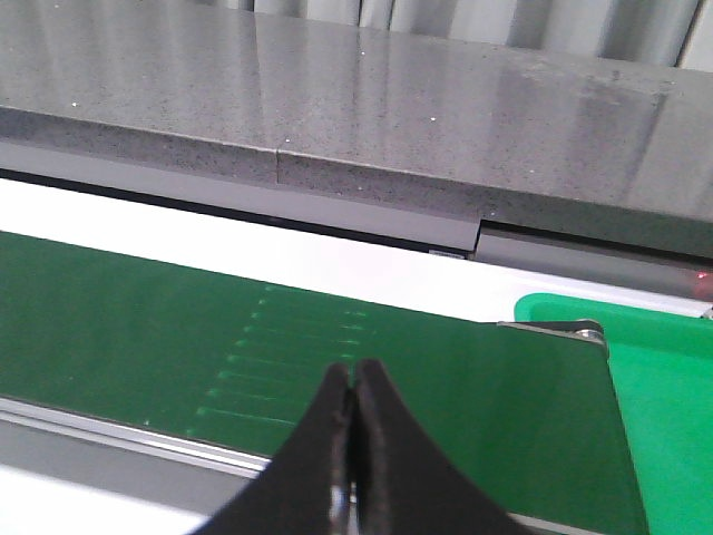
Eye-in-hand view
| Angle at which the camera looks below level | 36 deg |
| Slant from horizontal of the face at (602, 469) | 2 deg |
